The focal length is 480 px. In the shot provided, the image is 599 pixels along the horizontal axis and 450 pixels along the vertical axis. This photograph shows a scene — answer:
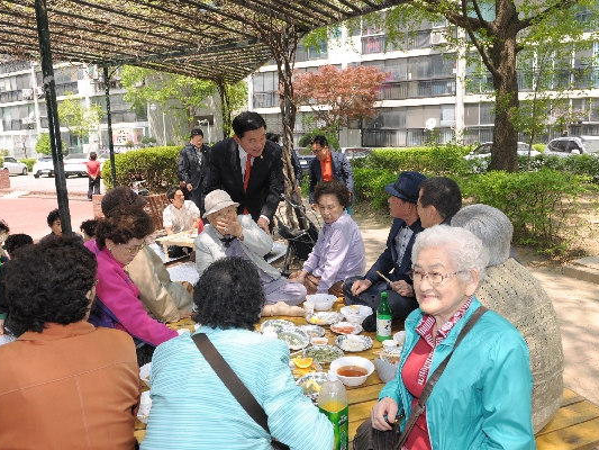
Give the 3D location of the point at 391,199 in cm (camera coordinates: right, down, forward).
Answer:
(72, -20, 382)

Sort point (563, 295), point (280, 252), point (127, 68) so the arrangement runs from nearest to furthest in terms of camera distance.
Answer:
point (563, 295), point (280, 252), point (127, 68)

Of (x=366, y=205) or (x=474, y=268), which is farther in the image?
(x=366, y=205)

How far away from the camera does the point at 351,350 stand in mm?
2910

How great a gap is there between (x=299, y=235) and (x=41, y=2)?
349cm

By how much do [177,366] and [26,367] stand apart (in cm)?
50

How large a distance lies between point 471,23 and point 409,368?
8734mm

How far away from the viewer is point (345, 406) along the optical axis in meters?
2.07

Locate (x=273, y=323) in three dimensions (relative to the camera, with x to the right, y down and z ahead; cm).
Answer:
(-18, 67, 329)

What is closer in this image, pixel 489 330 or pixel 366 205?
pixel 489 330

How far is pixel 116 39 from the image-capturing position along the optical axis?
643 cm

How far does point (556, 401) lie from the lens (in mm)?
2327

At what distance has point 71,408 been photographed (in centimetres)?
167

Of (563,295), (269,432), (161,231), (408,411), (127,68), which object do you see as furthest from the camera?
(127,68)

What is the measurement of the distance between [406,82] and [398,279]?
28982 millimetres

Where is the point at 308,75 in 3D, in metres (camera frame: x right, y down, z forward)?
(0.55, -9.18, 29.86)

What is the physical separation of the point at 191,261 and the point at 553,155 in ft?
43.2

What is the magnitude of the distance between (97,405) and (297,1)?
4.36 metres

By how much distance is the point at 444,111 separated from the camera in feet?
97.5

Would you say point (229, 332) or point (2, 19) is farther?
point (2, 19)

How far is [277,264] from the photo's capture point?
7230 millimetres

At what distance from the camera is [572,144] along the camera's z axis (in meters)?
18.7

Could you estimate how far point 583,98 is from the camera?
26.2 metres
